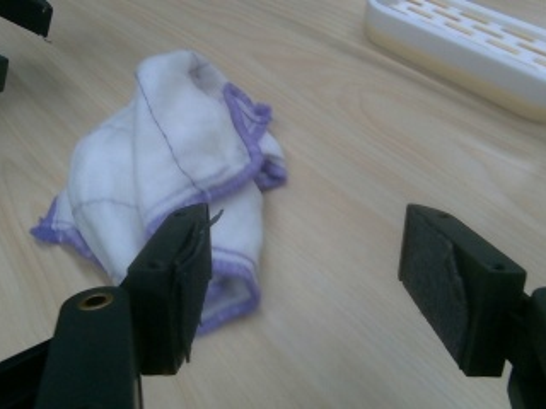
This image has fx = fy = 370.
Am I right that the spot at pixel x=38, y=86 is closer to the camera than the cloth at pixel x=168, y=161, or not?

nope

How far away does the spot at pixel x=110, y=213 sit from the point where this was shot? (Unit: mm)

154 mm

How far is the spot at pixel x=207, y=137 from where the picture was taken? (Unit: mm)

161 mm

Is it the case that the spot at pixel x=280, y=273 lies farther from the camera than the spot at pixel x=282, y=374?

yep

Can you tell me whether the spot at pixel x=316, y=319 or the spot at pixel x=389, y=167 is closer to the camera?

the spot at pixel x=316, y=319

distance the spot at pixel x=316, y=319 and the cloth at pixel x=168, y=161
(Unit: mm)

92 mm

